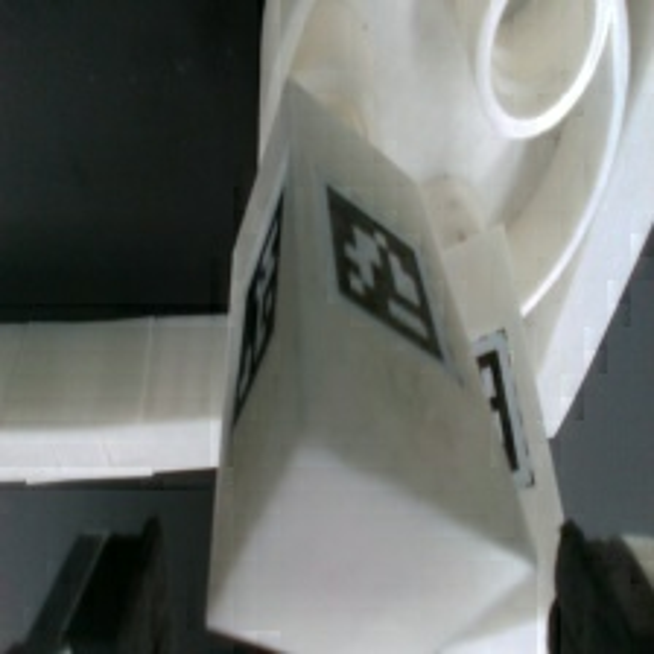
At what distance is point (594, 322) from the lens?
0.169m

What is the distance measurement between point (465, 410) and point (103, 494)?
0.792ft

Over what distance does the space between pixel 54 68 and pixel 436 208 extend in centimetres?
12.7

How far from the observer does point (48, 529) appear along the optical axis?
0.268 metres

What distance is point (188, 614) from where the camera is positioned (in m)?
0.333

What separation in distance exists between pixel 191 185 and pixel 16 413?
0.280 feet

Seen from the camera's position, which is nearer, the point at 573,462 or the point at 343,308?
the point at 343,308

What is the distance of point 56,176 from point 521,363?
155 millimetres

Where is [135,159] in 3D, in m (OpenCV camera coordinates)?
(-0.068, -0.032, 0.160)

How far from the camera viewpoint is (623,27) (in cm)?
11.9

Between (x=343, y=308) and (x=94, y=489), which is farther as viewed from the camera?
(x=94, y=489)

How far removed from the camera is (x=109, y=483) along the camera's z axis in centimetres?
25.0

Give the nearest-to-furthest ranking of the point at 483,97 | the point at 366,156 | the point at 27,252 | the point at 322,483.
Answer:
the point at 322,483
the point at 366,156
the point at 483,97
the point at 27,252

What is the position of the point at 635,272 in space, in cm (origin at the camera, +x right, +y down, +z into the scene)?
(13.3, -1.2, 20.3)

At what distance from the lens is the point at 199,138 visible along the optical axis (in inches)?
6.24

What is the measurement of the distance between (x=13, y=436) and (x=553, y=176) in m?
0.201

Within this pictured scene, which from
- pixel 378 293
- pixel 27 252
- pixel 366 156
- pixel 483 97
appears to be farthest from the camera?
pixel 27 252

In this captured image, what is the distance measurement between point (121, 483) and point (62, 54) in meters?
0.148

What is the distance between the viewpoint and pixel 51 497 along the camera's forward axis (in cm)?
25.3

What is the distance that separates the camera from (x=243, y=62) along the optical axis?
5.80 inches

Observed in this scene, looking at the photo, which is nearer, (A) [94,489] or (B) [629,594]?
(B) [629,594]

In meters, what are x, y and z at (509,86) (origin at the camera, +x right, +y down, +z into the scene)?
(0.050, -0.038, 0.131)

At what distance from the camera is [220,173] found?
0.166 m
